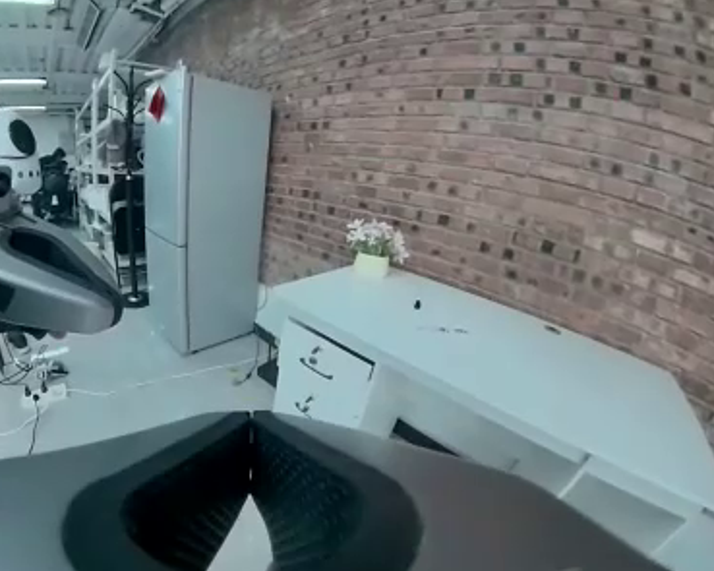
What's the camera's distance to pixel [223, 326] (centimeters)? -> 169 cm
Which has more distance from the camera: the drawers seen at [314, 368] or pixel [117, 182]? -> pixel [117, 182]
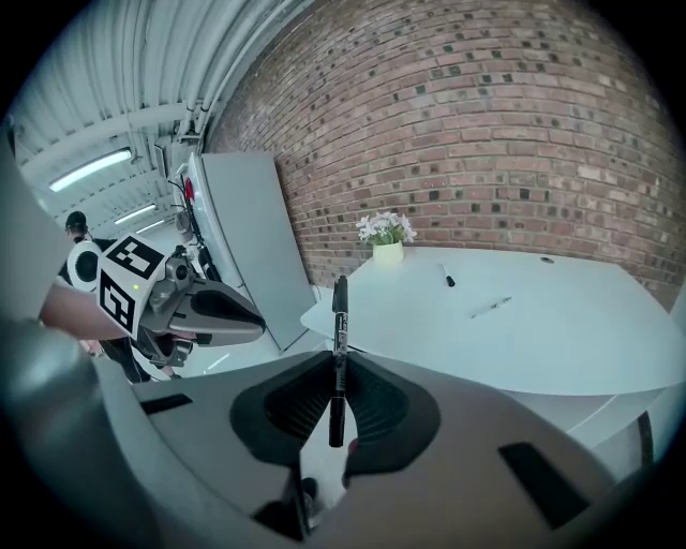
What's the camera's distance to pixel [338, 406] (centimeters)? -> 9 cm
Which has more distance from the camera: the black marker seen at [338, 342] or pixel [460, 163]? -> pixel [460, 163]
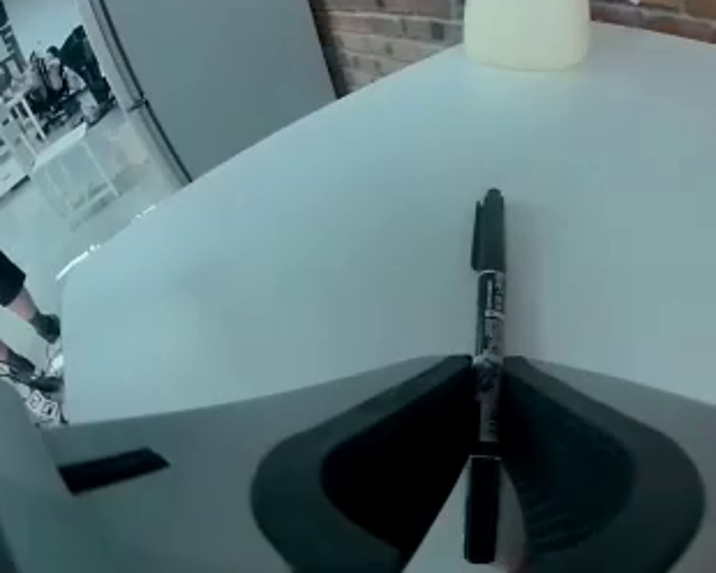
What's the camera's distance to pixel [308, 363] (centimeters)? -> 15 cm
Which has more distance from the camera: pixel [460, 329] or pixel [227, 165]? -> pixel [227, 165]
